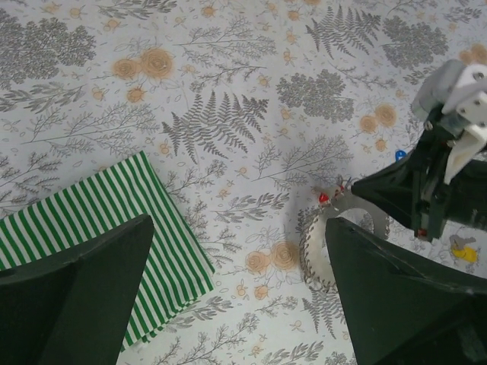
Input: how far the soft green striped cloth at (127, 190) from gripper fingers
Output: 24.7 centimeters
